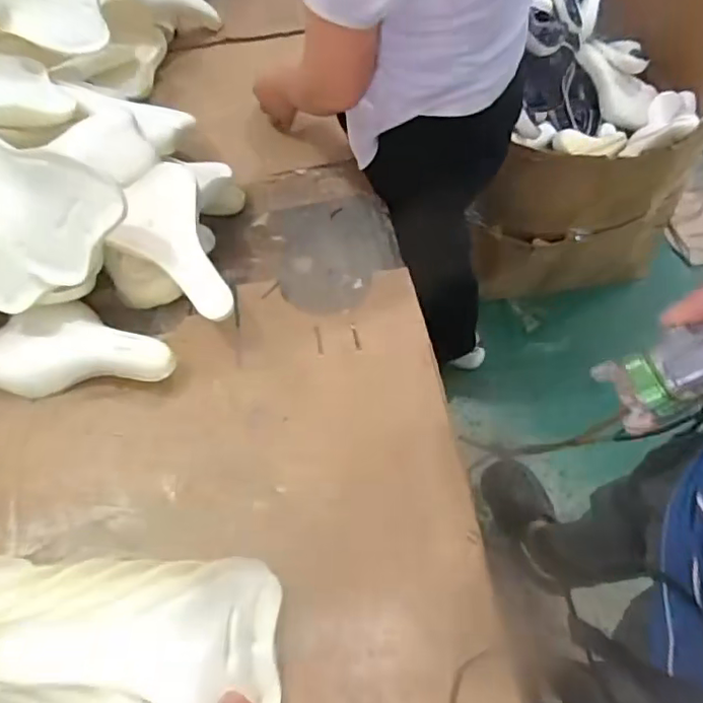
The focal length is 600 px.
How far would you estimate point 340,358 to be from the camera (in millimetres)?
731

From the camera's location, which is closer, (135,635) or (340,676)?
(135,635)

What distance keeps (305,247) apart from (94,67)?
1.661 feet

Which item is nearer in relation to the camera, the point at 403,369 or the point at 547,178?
the point at 403,369

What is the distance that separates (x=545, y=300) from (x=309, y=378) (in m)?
1.118

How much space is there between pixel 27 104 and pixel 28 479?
0.499 m

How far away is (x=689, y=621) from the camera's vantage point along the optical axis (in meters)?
0.450

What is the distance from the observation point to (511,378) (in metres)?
1.540

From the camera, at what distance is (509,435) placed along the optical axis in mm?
1453

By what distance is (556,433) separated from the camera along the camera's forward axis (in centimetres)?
143.3

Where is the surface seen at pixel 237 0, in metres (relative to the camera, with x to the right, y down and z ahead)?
(-0.228, -0.704, 1.155)

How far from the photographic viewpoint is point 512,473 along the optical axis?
142.0 centimetres

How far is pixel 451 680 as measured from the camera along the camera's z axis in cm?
57.9

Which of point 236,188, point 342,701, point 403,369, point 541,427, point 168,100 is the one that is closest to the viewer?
point 342,701

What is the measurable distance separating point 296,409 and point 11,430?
0.331 m

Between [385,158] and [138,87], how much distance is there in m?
0.457

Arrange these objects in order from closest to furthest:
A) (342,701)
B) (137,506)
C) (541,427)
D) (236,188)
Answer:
(342,701) < (137,506) < (236,188) < (541,427)

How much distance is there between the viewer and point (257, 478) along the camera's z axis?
653 millimetres

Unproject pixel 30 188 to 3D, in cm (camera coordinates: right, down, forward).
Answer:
(-35.5, -18.1, 64.7)

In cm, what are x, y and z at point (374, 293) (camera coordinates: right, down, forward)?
(3.1, -7.7, 78.4)

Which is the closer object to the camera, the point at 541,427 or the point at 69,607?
the point at 69,607

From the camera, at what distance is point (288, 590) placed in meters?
0.602

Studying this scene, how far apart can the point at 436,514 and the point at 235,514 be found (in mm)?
215
